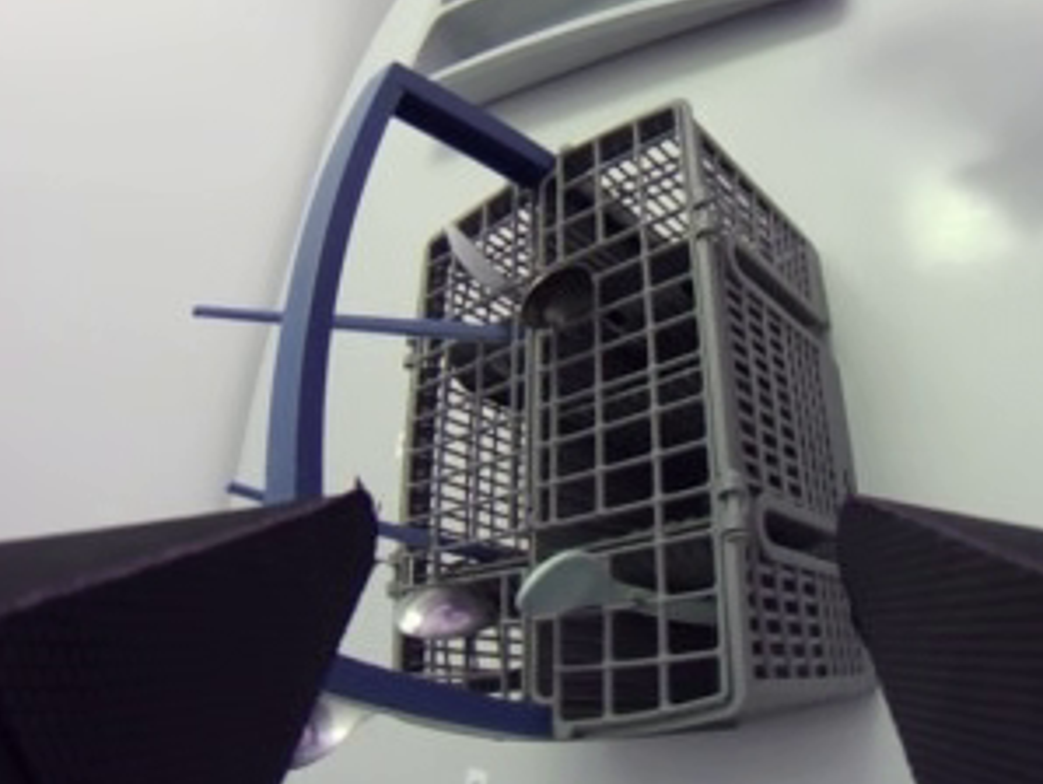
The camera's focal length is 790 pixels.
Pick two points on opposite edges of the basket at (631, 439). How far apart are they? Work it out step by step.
True span: about 18.0 cm
Opposite edges: (407, 444), (842, 401)
Span in the image = sqrt((842 - 407)^2 + (444 - 401)^2) = 437 px
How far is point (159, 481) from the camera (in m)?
0.62
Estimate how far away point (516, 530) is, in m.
0.26
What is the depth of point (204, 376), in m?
0.68
